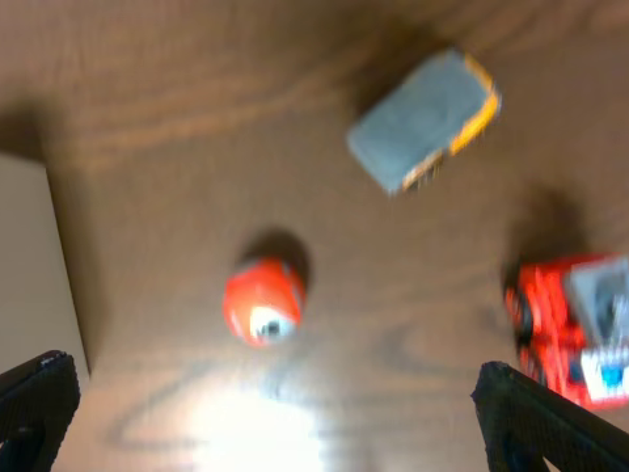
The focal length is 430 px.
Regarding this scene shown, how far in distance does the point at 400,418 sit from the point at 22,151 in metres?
0.383

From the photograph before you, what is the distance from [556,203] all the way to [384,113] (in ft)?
0.503

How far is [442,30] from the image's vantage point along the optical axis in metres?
0.333

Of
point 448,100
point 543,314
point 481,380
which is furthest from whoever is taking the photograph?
point 543,314

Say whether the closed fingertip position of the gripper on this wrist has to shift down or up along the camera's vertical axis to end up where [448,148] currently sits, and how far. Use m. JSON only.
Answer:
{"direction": "up", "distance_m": 0.088}

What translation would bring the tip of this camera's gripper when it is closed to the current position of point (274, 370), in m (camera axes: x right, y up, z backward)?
(-0.022, -0.071, -0.238)

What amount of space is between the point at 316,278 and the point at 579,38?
0.262m

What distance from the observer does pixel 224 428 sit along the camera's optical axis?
1.094 ft

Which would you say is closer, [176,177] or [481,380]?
[481,380]

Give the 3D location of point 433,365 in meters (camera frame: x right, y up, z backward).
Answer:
(0.088, -0.097, -0.328)

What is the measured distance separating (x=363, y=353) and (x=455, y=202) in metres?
0.133

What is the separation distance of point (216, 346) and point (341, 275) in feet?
0.375

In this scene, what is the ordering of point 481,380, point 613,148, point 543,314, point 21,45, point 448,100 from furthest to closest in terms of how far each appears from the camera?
point 21,45 → point 613,148 → point 543,314 → point 448,100 → point 481,380

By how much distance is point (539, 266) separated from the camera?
0.302 m

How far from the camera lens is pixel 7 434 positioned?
6.8 centimetres

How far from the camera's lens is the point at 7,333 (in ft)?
0.848

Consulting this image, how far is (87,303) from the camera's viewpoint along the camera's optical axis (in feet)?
1.117

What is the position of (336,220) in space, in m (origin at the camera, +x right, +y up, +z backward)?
(0.016, 0.012, -0.334)

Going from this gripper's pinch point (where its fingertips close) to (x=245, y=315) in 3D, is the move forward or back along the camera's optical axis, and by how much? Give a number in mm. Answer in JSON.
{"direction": "forward", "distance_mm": 188}

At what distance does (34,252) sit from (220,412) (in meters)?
0.191

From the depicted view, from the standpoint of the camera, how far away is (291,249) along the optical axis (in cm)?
33.5

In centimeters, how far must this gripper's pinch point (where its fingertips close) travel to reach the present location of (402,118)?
21.3

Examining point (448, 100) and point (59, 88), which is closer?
point (448, 100)

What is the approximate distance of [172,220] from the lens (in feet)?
1.113

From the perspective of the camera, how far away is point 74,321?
33.3 centimetres

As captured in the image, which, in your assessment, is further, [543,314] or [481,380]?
[543,314]

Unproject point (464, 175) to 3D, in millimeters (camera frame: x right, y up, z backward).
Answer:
(111, 46, -330)
